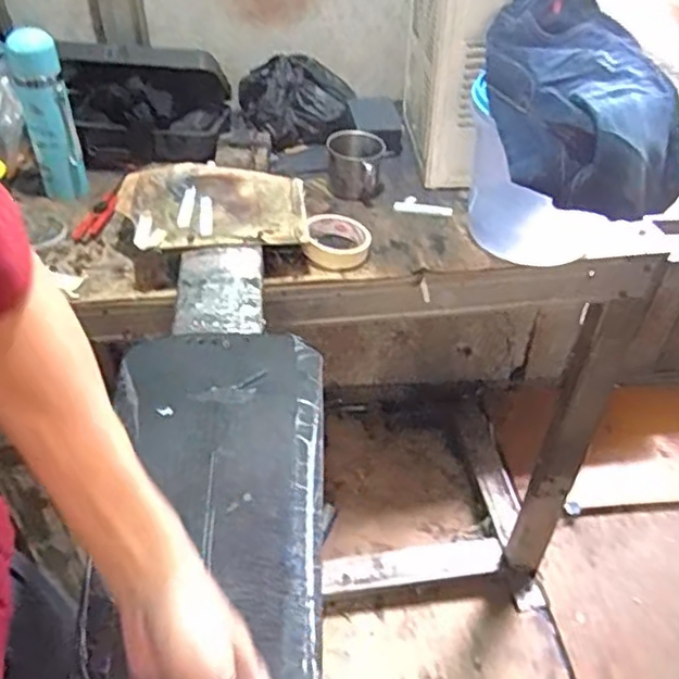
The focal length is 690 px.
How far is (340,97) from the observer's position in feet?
3.77

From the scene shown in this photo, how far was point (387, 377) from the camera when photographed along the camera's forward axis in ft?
6.17

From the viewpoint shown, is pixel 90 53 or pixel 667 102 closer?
pixel 667 102

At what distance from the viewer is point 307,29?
1.25 meters

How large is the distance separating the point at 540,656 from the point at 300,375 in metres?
1.05

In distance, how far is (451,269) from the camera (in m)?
0.91

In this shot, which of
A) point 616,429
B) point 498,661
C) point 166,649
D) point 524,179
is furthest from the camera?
point 616,429

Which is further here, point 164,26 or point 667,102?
point 164,26

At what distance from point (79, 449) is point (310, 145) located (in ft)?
2.73

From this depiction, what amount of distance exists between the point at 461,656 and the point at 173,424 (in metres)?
1.04

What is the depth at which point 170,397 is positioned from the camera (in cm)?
65.0

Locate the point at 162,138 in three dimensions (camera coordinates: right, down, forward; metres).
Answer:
(-0.273, -0.309, 1.042)

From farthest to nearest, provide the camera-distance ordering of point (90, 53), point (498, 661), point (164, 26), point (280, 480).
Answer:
point (498, 661), point (164, 26), point (90, 53), point (280, 480)

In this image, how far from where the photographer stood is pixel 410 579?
147.6 cm

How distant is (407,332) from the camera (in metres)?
1.74

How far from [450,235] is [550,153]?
0.24 meters

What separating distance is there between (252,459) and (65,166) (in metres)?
0.62

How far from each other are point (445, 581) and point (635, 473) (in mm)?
561

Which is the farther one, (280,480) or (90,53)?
(90,53)

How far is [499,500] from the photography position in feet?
5.32

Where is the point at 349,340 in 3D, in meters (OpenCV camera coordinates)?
(0.023, 0.002, 1.677)

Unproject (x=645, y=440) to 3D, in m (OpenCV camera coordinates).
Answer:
(0.767, 0.252, 1.763)

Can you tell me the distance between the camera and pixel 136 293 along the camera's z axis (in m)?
0.86
